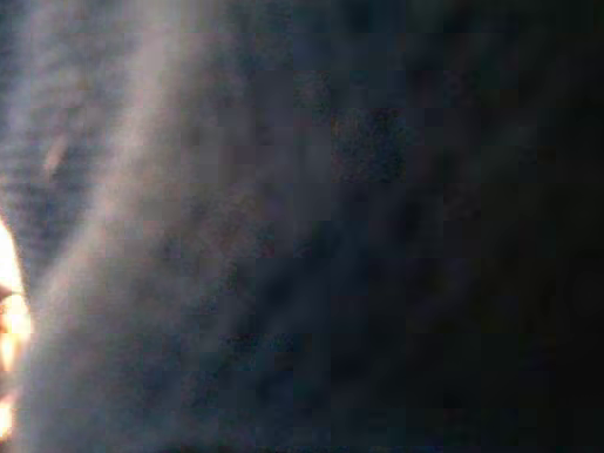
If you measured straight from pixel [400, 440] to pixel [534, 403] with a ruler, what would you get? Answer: Approximately 1.9 cm.
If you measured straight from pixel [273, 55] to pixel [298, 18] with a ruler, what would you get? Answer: Approximately 0.6 cm.
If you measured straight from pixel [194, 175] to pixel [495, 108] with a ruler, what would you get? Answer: Approximately 4.2 cm.
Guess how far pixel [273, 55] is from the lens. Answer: Approximately 6.5 cm.
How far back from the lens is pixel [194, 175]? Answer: Approximately 7.0 cm.
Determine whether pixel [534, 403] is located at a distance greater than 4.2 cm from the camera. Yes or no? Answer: Yes.
